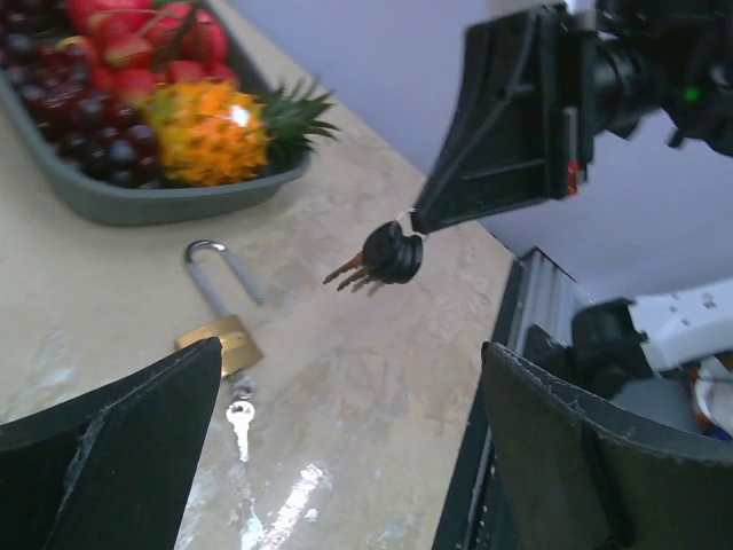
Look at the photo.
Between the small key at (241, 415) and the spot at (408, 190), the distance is 426 millimeters.
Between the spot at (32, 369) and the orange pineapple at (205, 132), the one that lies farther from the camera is the orange pineapple at (205, 132).
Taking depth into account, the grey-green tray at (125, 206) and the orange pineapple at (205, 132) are 88 millimeters apart.
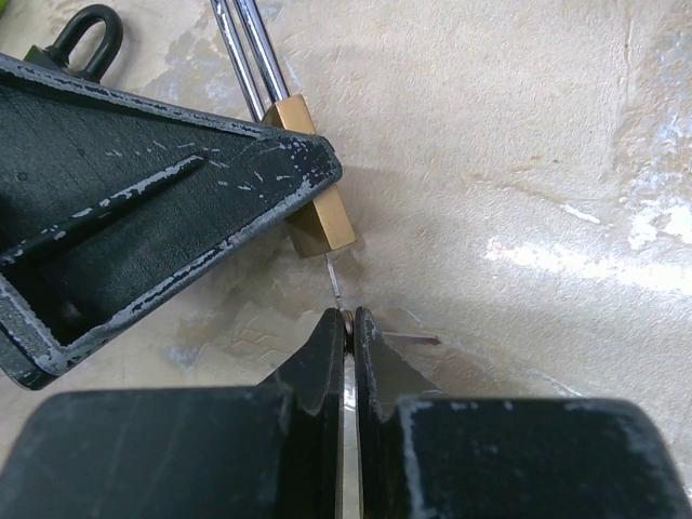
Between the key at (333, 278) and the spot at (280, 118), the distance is 69 millimeters.
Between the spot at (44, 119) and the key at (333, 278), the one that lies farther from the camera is the key at (333, 278).
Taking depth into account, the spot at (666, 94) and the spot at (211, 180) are 145 millimeters apart.
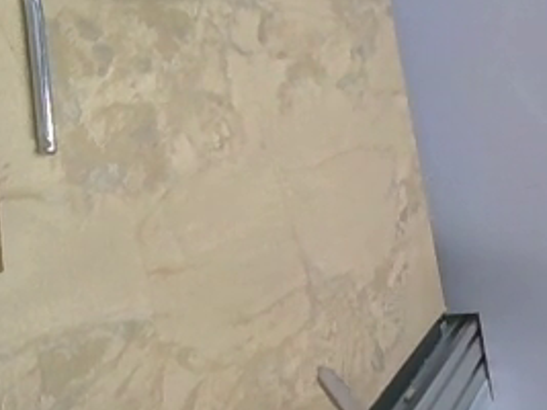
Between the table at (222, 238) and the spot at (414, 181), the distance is 284 millimeters.
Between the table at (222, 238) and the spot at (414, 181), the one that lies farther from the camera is the spot at (414, 181).
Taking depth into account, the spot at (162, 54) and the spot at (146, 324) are 134 millimeters apart.
